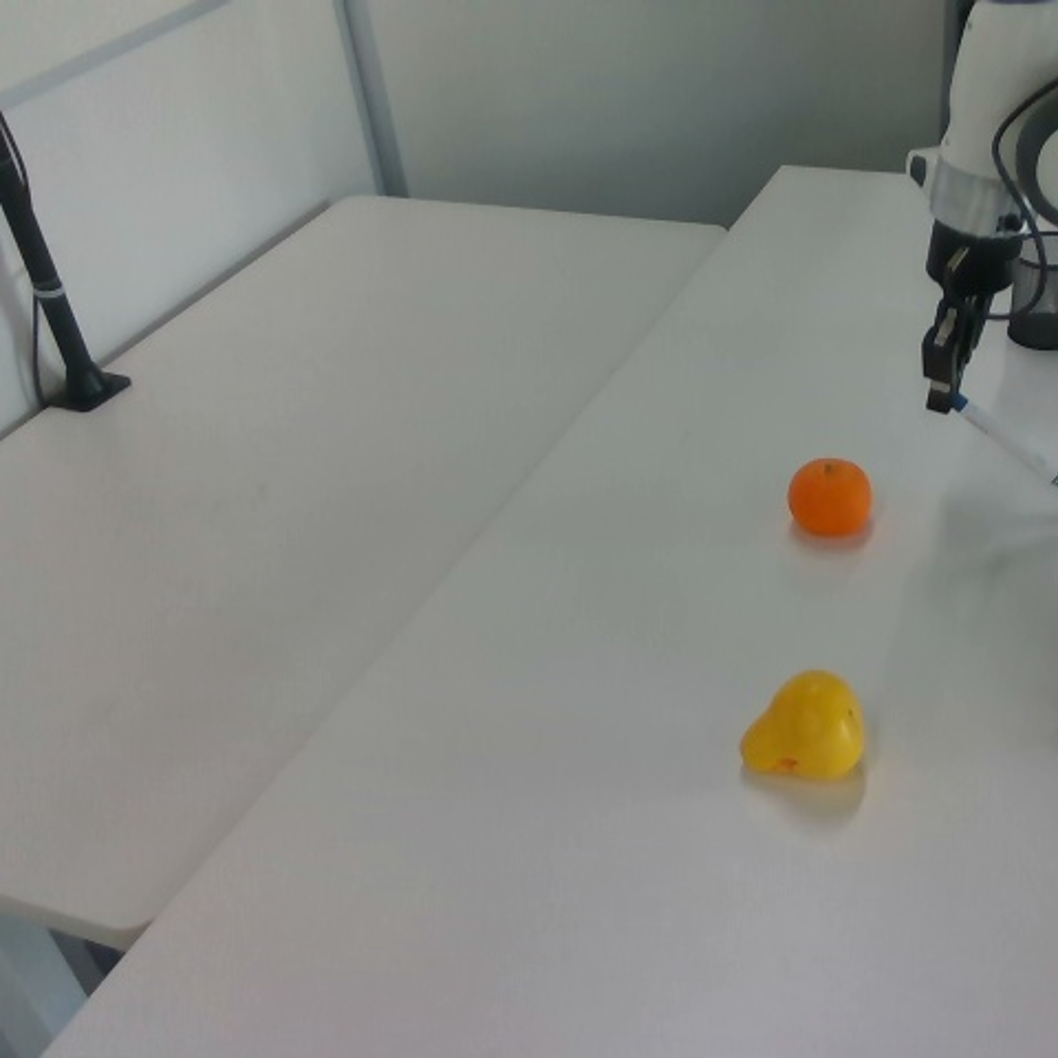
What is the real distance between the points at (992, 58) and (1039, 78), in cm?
3.7
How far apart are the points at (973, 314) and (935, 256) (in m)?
0.061
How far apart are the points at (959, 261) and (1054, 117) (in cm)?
18.5
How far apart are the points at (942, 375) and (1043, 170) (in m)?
0.254
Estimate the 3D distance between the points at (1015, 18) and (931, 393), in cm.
33.5
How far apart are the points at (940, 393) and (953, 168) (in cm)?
21.0
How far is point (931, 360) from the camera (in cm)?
112.9
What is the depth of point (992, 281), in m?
1.094
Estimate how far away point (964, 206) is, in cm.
105.3
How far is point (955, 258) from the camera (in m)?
1.088
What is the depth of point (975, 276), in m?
1.089
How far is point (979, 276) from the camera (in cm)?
109.0
